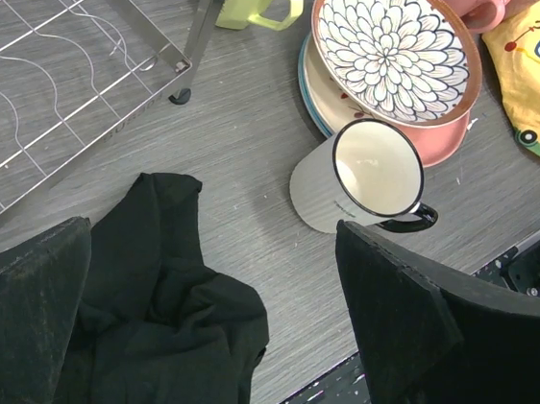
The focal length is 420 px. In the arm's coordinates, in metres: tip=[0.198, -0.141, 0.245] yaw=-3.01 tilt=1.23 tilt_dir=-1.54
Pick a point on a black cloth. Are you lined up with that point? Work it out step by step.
Black cloth: pixel (169, 342)
Where the gripper would land if lowered straight down: (149, 278)
Gap right in the image ≈ 0.009 m
Gap up in the image ≈ -0.044 m
Image right, in the arm's axes = (cos(yaw), sin(yaw)) = (cos(-3.01), sin(-3.01)) = (-0.991, -0.131)
Image up, in the arm's axes = (-sin(yaw), cos(yaw)) = (0.131, -0.991)
Move = gap right · image right + gap up · image up = 0.009 · (-0.991, -0.131) + (-0.044) · (0.131, -0.991) = (-0.015, 0.042) m
New position = tip + move = (0.198, -0.141) + (-0.015, 0.042) = (0.183, -0.099) m
Distance to move = √((-0.015)² + 0.042²) = 0.045 m
Lined up (within 0.02 m)? 0.045 ≥ 0.02, so no
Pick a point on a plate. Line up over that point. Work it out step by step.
Plate: pixel (396, 44)
Where the gripper would land if lowered straight down: (149, 278)
Gap right in the image ≈ 0.271 m
Gap up in the image ≈ 0.275 m
Image right, in the arm's axes = (cos(yaw), sin(yaw)) = (cos(-3.01), sin(-3.01)) = (-0.991, -0.131)
Image up, in the arm's axes = (-sin(yaw), cos(yaw)) = (0.131, -0.991)
Move = gap right · image right + gap up · image up = 0.271 · (-0.991, -0.131) + 0.275 · (0.131, -0.991) = (-0.233, -0.308) m
New position = tip + move = (0.198, -0.141) + (-0.233, -0.308) = (-0.035, -0.449) m
Distance to move = √((-0.233)² + (-0.308)²) = 0.386 m
Lined up before moving (within 0.02 m)? 0.386 ≥ 0.02, so no
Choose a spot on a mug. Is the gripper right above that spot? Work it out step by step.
Mug: pixel (331, 193)
Where the gripper would land if lowered straight down: (149, 278)
Gap right in the image ≈ 0.144 m
Gap up in the image ≈ 0.071 m
Image right, in the arm's axes = (cos(yaw), sin(yaw)) = (cos(-3.01), sin(-3.01)) = (-0.991, -0.131)
Image up, in the arm's axes = (-sin(yaw), cos(yaw)) = (0.131, -0.991)
Move = gap right · image right + gap up · image up = 0.144 · (-0.991, -0.131) + 0.071 · (0.131, -0.991) = (-0.133, -0.089) m
New position = tip + move = (0.198, -0.141) + (-0.133, -0.089) = (0.065, -0.230) m
Distance to move = √((-0.133)² + (-0.089)²) = 0.160 m
Lined up (within 0.02 m)? 0.160 ≥ 0.02, so no
